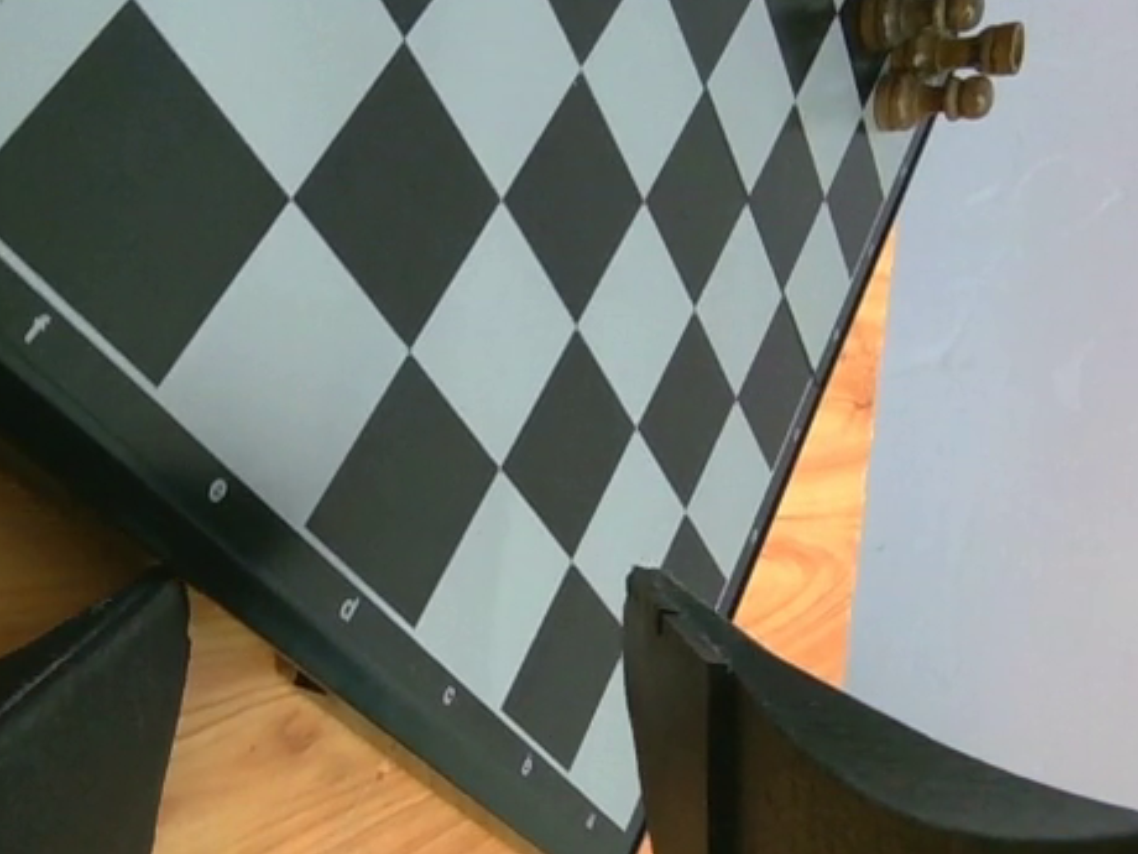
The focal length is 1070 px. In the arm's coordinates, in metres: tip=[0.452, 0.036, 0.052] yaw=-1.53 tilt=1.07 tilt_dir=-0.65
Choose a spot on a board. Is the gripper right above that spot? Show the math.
Board: pixel (350, 179)
Going straight down, the gripper lands at: (340, 577)
Offset right in the picture: about -0.001 m
Offset up in the picture: about 0.057 m
Picture right, in the arm's axes = (cos(yaw), sin(yaw)) = (cos(-1.53), sin(-1.53)) = (0.041, -0.999)
Picture up, in the arm's axes = (-sin(yaw), cos(yaw)) = (0.999, 0.041)
Move = offset right * picture right + offset up * picture up = -0.001 * (0.041, -0.999) + 0.057 * (0.999, 0.041) = (0.057, 0.003) m
Goal = tip + move = (0.452, 0.036) + (0.057, 0.003) = (0.509, 0.039) m
Length of the move = sqrt(0.057^2 + 0.003^2) = 0.057 m
Lined up (within 0.02 m)? 0.057 >= 0.02, so no
